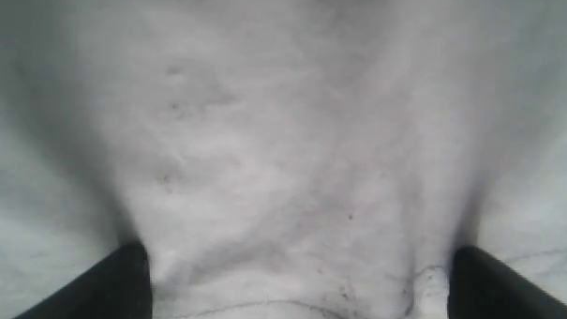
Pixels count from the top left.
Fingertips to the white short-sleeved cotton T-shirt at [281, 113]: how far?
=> 4.7 cm.
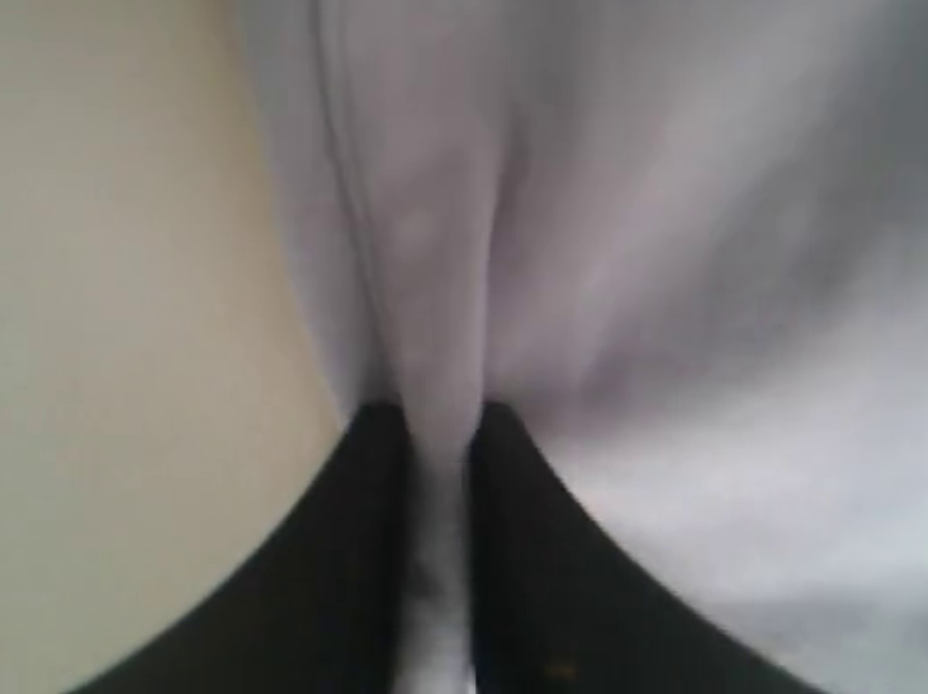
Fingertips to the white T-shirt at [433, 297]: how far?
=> 2.5 cm.
